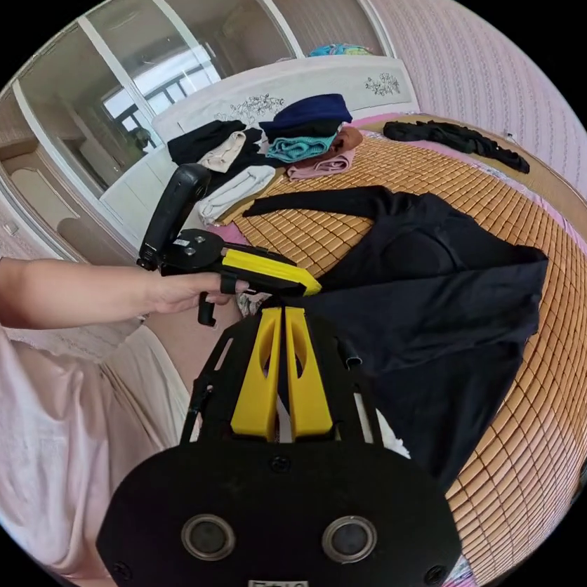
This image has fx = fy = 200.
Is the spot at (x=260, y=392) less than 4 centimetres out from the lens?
Nope
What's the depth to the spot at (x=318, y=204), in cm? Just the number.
59.8
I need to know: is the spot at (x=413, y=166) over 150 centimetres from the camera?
Nope
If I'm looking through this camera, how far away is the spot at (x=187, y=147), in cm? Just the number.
59.8
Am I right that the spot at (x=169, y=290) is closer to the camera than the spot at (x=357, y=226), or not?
Yep
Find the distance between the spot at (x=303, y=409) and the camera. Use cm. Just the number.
6.1
